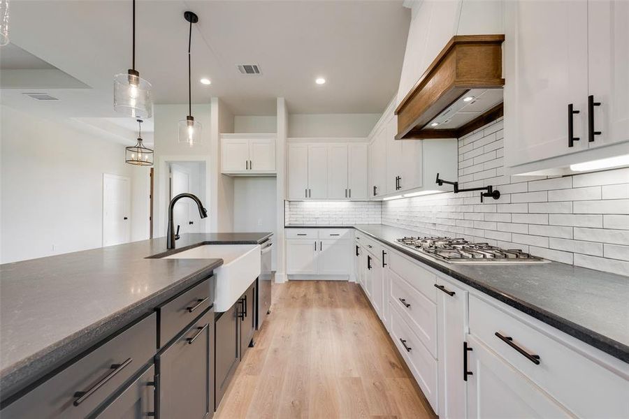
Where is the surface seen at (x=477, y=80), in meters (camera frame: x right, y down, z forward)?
(0.85, -0.68, 1.32)

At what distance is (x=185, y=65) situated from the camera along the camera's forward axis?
3.28 m

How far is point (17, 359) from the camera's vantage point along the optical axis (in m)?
0.46

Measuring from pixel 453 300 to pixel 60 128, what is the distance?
7.67 metres

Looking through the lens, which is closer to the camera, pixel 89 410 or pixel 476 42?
pixel 89 410

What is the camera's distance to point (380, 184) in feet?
12.1

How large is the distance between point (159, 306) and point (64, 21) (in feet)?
10.9

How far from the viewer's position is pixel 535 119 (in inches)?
42.2

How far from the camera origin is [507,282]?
966 millimetres

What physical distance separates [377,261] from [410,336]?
3.29 feet

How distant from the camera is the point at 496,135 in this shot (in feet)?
5.78

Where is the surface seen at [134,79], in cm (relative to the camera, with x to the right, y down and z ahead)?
(-120, -86, 168)

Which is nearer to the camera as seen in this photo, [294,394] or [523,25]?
[523,25]

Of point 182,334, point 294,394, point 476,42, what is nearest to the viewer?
point 182,334

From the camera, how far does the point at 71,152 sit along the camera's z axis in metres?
5.59

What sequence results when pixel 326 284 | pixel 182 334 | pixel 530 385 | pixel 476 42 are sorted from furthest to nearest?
pixel 326 284, pixel 476 42, pixel 182 334, pixel 530 385

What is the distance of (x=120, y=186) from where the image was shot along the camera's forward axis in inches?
271

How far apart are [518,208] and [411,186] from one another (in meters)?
1.03

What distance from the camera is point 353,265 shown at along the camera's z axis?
14.0ft

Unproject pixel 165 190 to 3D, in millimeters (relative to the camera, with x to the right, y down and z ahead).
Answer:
(-2564, -332, 4348)

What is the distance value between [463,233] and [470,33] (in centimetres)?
147

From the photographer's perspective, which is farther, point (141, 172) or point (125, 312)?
point (141, 172)

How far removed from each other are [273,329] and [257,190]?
295 cm
